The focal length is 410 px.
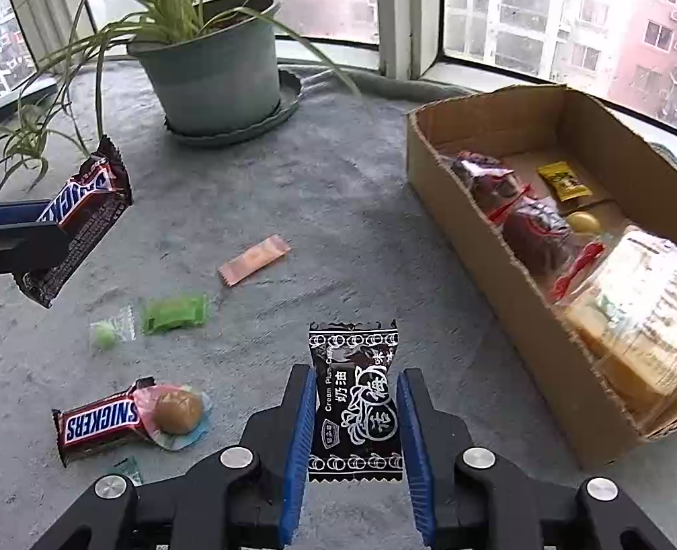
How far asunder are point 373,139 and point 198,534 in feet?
1.15

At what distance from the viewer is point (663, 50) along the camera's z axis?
26.5 cm

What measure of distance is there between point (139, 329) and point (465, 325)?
213mm

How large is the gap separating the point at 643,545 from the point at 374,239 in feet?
0.83

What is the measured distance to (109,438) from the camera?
0.20 m

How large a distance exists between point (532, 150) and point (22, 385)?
0.46 meters

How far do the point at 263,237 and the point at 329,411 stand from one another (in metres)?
0.20

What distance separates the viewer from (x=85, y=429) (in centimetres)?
19.7

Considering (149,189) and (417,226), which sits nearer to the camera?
(417,226)

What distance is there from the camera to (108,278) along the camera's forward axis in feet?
0.95

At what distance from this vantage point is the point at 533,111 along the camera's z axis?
30.3 centimetres

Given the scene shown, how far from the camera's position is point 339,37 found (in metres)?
0.45

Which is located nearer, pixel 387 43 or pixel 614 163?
pixel 614 163

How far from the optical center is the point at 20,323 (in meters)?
0.27

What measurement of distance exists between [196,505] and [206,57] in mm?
338

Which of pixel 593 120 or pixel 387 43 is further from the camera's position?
pixel 387 43

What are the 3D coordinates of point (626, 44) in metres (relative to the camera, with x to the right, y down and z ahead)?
(0.280, -0.227, 0.287)

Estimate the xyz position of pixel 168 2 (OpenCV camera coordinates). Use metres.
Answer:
(-0.152, -0.240, 0.285)

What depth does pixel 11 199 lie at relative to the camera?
38.7cm

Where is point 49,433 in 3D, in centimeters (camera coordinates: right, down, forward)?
(-19.5, 10.6, 21.4)

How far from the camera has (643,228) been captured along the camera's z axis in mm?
260

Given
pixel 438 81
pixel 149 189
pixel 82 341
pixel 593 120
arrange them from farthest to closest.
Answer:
pixel 438 81, pixel 149 189, pixel 593 120, pixel 82 341

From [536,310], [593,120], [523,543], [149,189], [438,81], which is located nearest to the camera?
[523,543]
